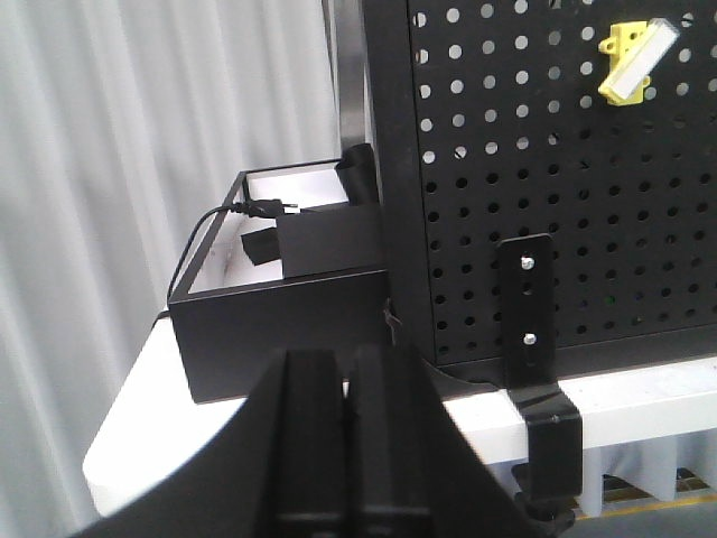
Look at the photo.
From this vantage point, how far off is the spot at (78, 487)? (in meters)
1.175 meters

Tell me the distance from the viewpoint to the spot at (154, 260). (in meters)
1.071 meters

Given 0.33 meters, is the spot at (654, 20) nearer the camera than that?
Yes

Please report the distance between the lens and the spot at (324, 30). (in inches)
37.0 inches

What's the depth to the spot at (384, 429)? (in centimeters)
8.3 centimeters

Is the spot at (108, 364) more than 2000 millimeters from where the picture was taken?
No

